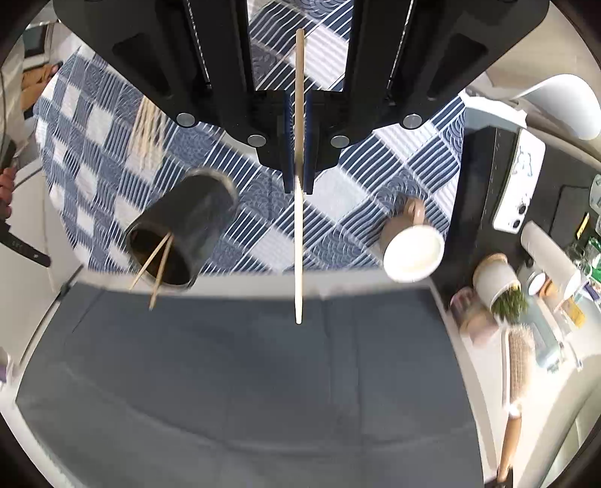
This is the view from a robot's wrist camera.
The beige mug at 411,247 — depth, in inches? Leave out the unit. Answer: 12.3
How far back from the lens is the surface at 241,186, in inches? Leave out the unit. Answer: 13.7
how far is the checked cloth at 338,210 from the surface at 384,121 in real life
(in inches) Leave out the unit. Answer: 11.4
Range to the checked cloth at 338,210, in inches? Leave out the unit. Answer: 14.1
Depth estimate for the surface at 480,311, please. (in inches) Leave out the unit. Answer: 11.7
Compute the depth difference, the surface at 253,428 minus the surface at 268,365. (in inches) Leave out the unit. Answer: -3.8
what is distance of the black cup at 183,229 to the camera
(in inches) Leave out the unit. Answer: 8.9
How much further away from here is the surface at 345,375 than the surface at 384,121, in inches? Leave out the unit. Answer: 9.8
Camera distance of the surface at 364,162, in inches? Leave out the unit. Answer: 12.2
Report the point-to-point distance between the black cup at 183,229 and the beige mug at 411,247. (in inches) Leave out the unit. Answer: 11.9
